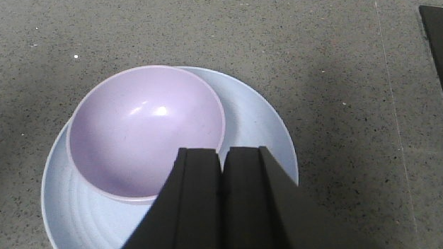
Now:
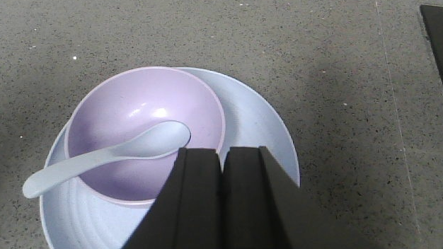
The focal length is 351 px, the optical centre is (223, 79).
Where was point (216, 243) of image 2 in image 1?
on the gripper
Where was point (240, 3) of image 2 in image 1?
[241, 3]
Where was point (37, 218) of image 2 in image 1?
[39, 215]
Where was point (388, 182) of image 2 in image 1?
[386, 180]
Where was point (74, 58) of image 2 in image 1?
[75, 56]
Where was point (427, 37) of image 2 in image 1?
[425, 38]
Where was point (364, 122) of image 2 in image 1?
[362, 121]
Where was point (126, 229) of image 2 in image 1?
[126, 226]
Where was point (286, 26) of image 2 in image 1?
[286, 26]
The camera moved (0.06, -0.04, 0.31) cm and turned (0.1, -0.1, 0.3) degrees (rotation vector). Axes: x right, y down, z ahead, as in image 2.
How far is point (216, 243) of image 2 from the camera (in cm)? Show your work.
Same point in image 1: it moves with the camera, so can't triangulate
Estimated depth ~ 7.0 cm
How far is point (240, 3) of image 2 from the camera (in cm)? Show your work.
Same point in image 1: (241, 3)
Lens distortion: small
Corrected for the turn = (241, 3) rotated by (-0.1, 0.1, -0.3) degrees = (241, 4)
Disparity in x = 241 - 240 = 1 px, too small to triangulate
Estimated depth ~ 49.6 cm
